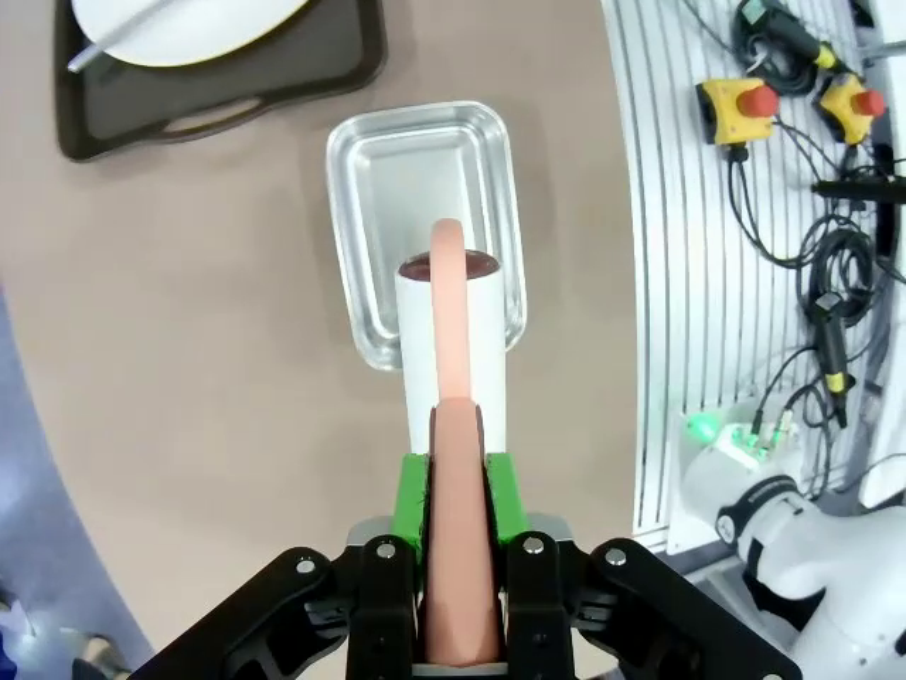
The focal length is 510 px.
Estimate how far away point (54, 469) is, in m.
1.28
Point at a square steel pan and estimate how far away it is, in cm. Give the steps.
Position in the image: (414, 166)
Endpoints: (337, 246), (517, 223)
Size in the image = √((517 − 337)² + (246 − 223)²) = 181 px
Actual size ≈ 12.8 cm
Distance from the camera = focal length × actual size / size in the image = 510 × 12.8 / 181 = 36.1 cm
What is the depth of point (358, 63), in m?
0.36
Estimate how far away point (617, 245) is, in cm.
42.6
